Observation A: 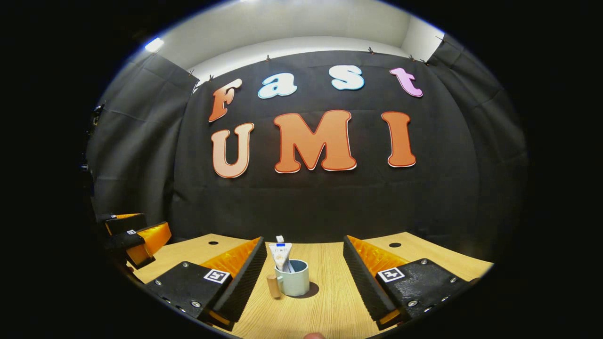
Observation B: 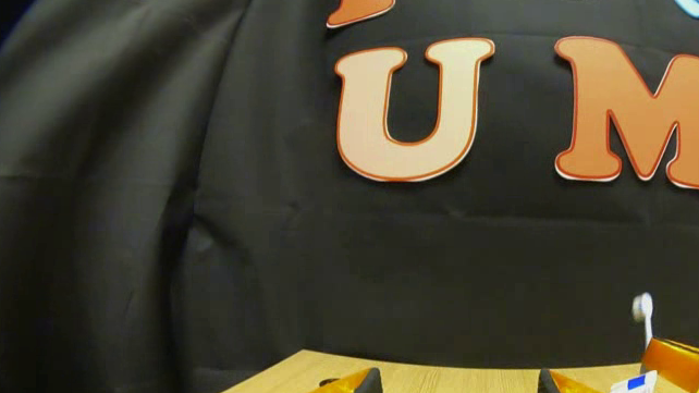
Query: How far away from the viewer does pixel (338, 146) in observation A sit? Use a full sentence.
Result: Pixel (338, 146) in observation A lies at roughly 24.8 in from the camera.
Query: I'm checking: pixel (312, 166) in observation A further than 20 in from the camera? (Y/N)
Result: Y
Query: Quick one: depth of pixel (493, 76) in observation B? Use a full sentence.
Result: Pixel (493, 76) in observation B lies at roughly 25.3 in from the camera.
